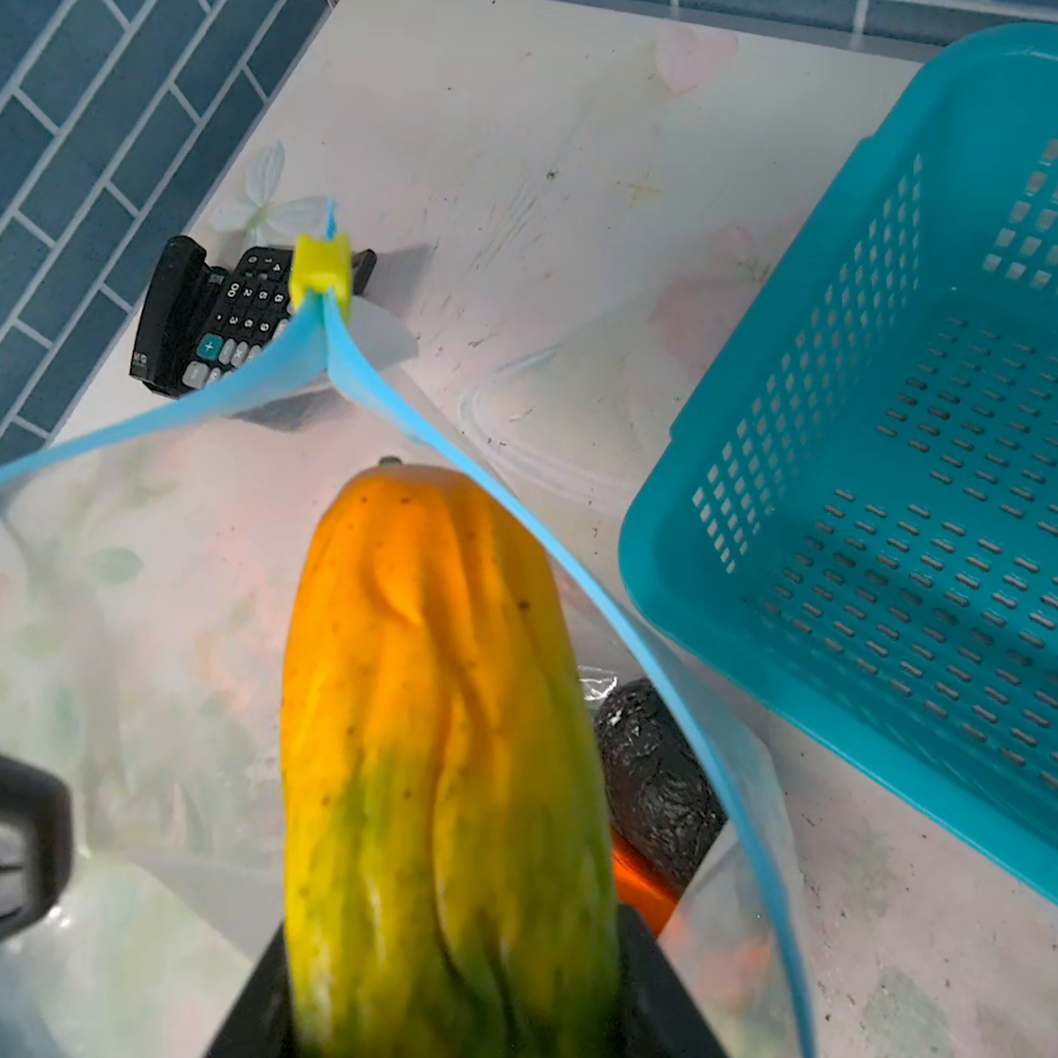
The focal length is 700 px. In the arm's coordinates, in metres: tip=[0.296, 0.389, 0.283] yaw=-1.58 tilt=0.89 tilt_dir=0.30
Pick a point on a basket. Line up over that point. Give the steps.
Basket: at (1034, 516)
Spot straight below the gripper: (646, 861)
Offset right in the picture ~ 0.182 m
Offset up in the picture ~ 0.136 m
Picture right, in the arm's axes = (cos(yaw), sin(yaw)) = (cos(-1.58), sin(-1.58)) = (-0.009, -1.000)
Picture up, in the arm's axes = (-sin(yaw), cos(yaw)) = (1.000, -0.009)
Move = offset right * picture right + offset up * picture up = 0.182 * (-0.009, -1.000) + 0.136 * (1.000, -0.009) = (0.134, -0.183) m
Goal = tip + move = (0.296, 0.389) + (0.134, -0.183) = (0.430, 0.206) m
Distance to move = sqrt(0.134**2 + (-0.183)**2) = 0.227 m
Lined up before moving (within 0.02 m)? 0.227 >= 0.02, so no
